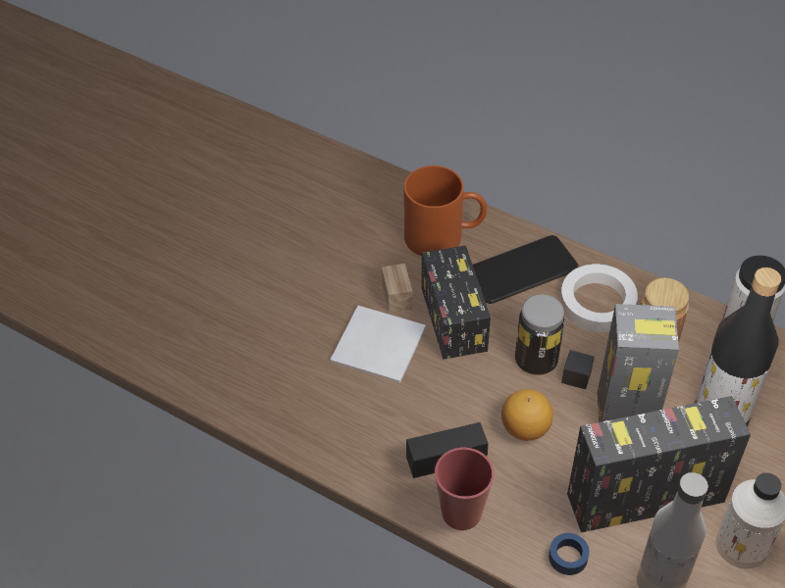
**please estimate depth for the cup at [463, 480]**
1.60 m

**distance the cup at [463, 480] and the block at [577, 369]**
0.24 m

**Which is nearest the camera out of pixel [732, 23] and the mug at [441, 220]?**
the mug at [441, 220]

**I want to know how far pixel [344, 354] is from the camera.**
1.77 m

